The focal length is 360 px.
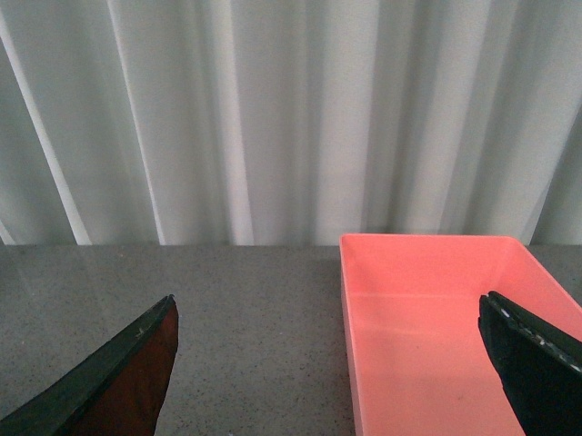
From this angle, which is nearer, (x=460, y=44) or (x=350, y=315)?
(x=350, y=315)

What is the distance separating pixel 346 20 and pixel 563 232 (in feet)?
1.793

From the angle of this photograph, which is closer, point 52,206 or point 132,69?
point 132,69

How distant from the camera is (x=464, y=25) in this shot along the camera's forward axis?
478mm

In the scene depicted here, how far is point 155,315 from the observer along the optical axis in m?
0.087

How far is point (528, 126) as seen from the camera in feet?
1.821

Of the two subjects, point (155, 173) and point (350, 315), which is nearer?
point (350, 315)

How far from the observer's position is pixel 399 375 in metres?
0.424

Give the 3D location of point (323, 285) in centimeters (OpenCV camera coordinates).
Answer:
(5.1, 10.1, 57.8)

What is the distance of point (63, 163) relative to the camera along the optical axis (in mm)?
605

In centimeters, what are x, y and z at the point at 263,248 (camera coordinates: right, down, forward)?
(-5.3, 4.9, 68.3)

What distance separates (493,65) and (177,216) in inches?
22.52

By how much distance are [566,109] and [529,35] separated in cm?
11.9

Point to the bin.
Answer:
[436,345]

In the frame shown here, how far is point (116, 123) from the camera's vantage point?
1.995 feet

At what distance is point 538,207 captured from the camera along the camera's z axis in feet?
2.001

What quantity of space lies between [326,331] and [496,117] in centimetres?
43.7

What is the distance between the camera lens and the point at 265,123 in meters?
0.574
